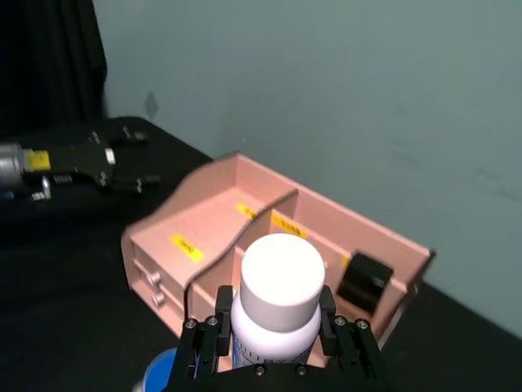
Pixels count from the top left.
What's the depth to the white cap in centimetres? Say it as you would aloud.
thirteen centimetres
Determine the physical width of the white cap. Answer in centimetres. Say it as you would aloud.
three centimetres
